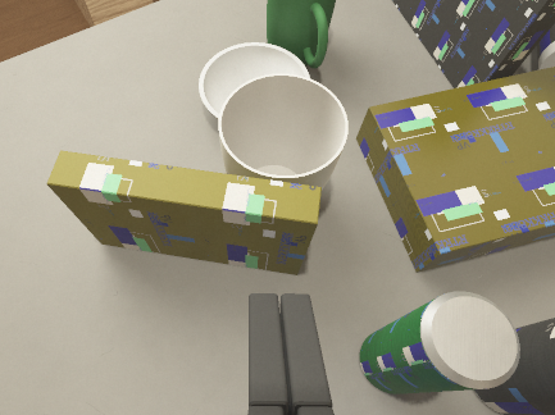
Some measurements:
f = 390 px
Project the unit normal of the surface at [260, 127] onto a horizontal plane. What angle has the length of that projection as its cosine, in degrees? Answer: 9
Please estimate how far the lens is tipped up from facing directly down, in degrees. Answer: 28
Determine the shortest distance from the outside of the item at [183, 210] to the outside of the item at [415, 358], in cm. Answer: 8.1
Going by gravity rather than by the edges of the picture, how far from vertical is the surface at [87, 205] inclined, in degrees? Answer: 0
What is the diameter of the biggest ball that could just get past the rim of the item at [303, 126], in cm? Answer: 9.5
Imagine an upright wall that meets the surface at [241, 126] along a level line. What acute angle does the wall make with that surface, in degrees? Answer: 5
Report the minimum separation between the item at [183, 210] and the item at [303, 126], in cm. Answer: 0.6
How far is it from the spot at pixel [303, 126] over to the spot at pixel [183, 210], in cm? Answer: 15.5
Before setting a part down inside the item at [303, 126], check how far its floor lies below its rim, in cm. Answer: 10.5
